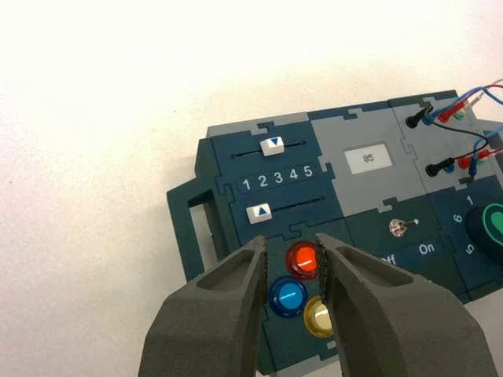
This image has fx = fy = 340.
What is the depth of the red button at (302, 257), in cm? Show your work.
Real size ≈ 3.2 cm
Edge pixels: (302, 240), (302, 279)
Size in the image = 279 − 240 = 39 px
Depth = focal length × real size ÷ size in the image = 340 × 3.2 ÷ 39 = 27.9 cm
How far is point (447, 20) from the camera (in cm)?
57.5
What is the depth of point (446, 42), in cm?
55.7
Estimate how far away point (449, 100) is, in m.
0.398
